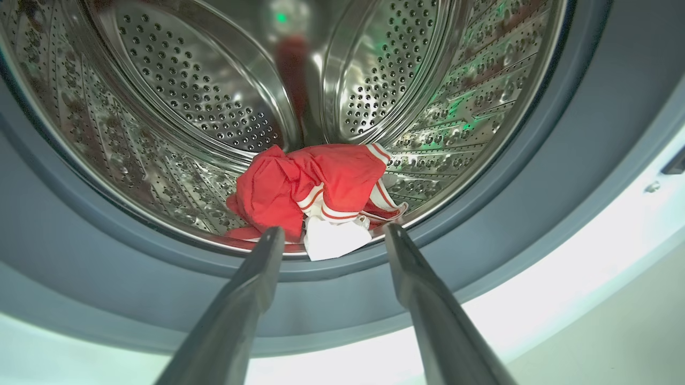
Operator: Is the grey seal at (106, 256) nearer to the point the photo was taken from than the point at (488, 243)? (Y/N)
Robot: Y.
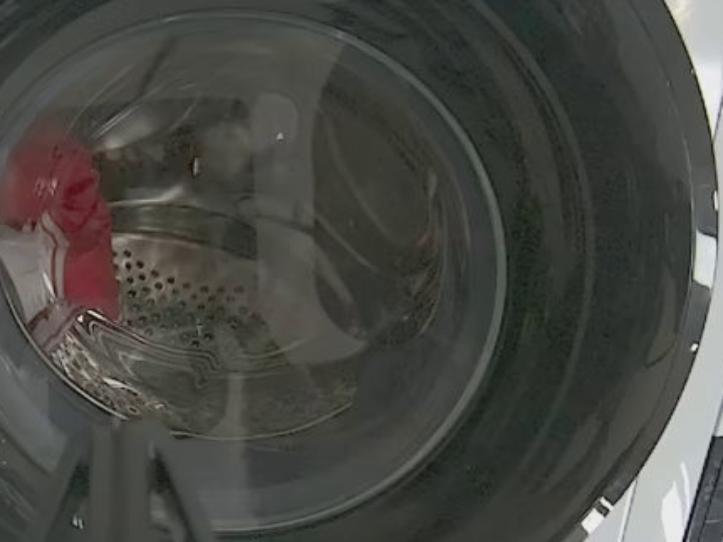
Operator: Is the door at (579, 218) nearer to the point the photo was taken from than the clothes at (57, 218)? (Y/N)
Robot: Y.
